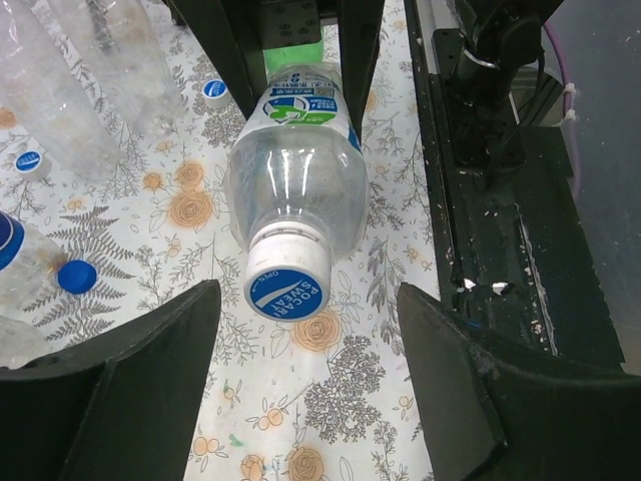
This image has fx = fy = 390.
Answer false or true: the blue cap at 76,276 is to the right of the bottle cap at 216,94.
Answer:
False.
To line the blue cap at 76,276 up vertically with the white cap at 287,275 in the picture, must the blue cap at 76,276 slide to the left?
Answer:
No.
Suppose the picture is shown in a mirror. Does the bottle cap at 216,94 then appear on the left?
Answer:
No.
